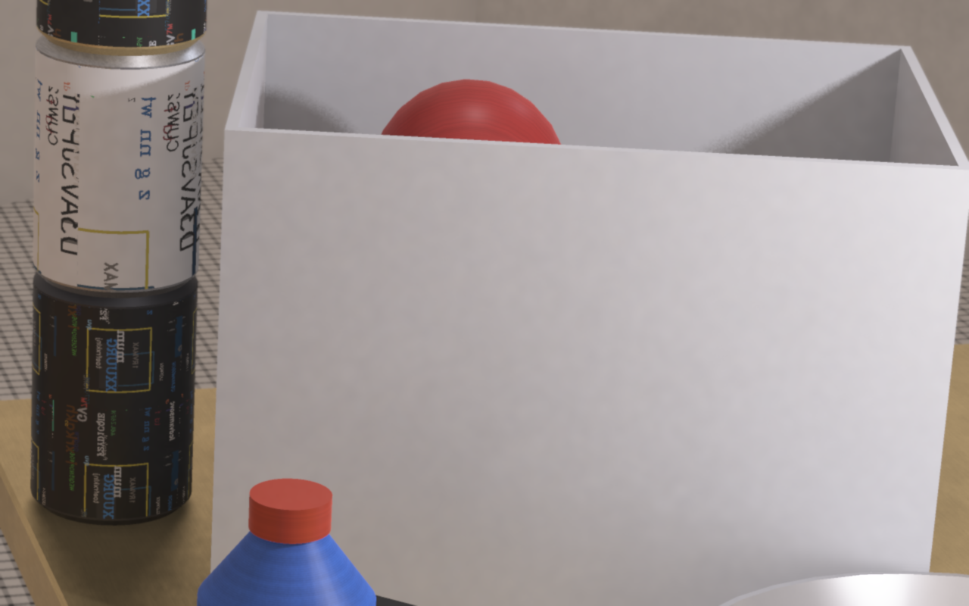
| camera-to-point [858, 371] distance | 4.4 feet |
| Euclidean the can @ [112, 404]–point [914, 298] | 1.2 feet |
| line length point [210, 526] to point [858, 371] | 1.1 feet |
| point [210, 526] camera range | 4.8 feet |
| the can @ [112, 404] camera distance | 4.7 feet |
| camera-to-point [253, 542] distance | 3.8 feet |
